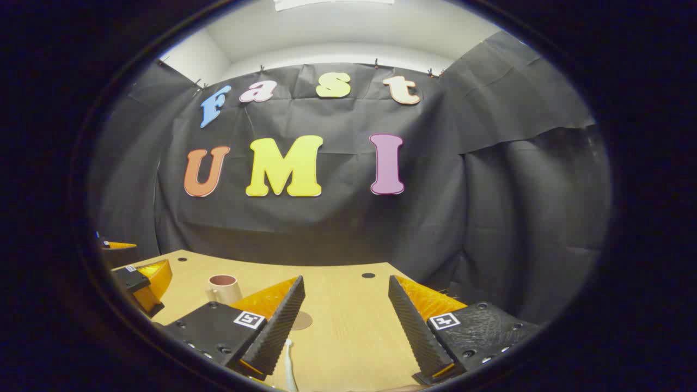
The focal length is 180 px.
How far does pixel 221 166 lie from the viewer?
2.276 ft

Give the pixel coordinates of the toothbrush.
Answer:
(288, 366)

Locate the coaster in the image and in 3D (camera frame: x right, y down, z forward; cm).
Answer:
(300, 320), at (-11.7, 32.3, 30.6)

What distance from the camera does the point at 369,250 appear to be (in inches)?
29.22

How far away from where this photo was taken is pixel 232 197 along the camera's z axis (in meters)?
0.678

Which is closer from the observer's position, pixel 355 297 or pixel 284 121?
pixel 355 297

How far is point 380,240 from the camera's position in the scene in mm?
744

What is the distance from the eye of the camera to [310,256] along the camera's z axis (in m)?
0.712

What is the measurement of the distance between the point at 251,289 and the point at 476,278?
0.887m

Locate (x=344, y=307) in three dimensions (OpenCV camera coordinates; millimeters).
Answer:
(-14, 323, 384)

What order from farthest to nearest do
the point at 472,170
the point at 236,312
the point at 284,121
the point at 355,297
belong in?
the point at 284,121 → the point at 472,170 → the point at 355,297 → the point at 236,312

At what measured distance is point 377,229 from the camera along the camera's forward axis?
0.738 meters

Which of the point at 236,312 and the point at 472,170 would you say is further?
the point at 472,170

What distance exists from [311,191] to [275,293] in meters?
0.637

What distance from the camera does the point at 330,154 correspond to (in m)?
0.740

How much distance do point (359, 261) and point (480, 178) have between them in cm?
68.7

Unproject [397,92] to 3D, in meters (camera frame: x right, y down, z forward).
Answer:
(0.266, -0.693, 0.788)

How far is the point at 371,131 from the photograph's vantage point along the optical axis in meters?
0.761

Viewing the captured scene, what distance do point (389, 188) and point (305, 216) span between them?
1.222 ft
